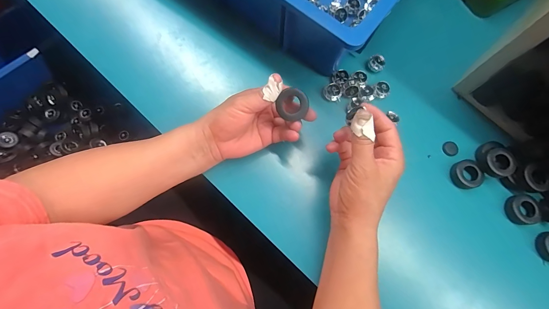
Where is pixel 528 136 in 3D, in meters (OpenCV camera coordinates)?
(0.362, -0.026, 0.403)

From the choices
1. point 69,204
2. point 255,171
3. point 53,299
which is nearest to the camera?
point 53,299

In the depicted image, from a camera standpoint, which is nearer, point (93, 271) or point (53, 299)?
point (53, 299)

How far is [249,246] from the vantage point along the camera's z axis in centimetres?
52.2

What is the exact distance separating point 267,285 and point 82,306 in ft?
1.099

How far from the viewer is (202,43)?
0.429 meters

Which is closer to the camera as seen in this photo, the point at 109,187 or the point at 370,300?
the point at 370,300

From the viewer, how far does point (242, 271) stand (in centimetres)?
49.4

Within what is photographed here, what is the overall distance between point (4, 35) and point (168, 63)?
40.80 inches

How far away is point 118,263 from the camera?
24.5 centimetres

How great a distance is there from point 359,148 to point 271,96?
112 millimetres

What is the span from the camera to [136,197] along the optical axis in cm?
33.3

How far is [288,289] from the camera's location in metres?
0.468

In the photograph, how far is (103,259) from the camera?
23.6 centimetres

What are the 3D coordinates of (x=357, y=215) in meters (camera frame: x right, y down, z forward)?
(0.084, 0.061, 0.288)

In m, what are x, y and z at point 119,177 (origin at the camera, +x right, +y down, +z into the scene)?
(-0.172, 0.025, 0.315)

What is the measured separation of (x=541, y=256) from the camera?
38.1 centimetres

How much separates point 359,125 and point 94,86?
2.026 ft

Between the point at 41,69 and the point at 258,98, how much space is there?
57.6 centimetres

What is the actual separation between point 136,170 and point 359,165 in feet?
0.798

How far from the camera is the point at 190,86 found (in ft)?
1.339

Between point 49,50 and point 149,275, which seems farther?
point 49,50

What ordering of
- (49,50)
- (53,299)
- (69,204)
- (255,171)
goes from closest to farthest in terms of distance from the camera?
(53,299) → (69,204) → (255,171) → (49,50)
